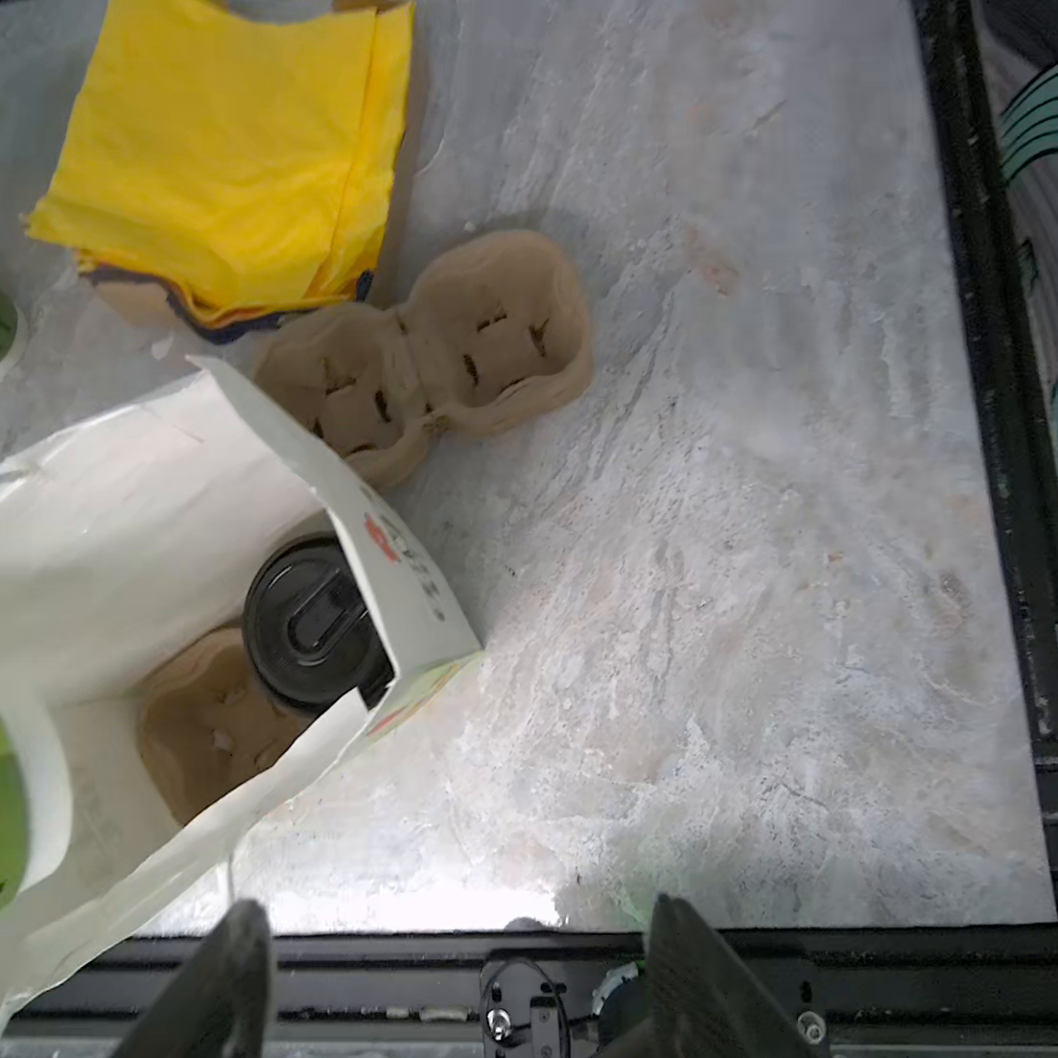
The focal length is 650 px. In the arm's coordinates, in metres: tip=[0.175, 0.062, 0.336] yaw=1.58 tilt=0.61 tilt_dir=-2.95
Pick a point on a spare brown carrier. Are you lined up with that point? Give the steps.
Spare brown carrier: at (436, 347)
Where the gripper would land if lowered straight down: (513, 724)
Gap right in the image ≈ -0.046 m
Gap up in the image ≈ 0.221 m
Image right, in the arm's axes = (cos(yaw), sin(yaw)) = (cos(1.58), sin(1.58)) = (-0.009, 1.000)
Image up, in the arm's axes = (-sin(yaw), cos(yaw)) = (-1.000, -0.009)
Move = gap right × image right + gap up × image up = -0.046 × (-0.009, 1.000) + 0.221 × (-1.000, -0.009) = (-0.221, -0.048) m
Target = tip + move = (0.175, 0.062) + (-0.221, -0.048) = (-0.046, 0.014) m
Distance to move = √((-0.221)² + (-0.048)²) = 0.226 m
Lined up (within 0.02 m)? 0.226 ≥ 0.02, so no
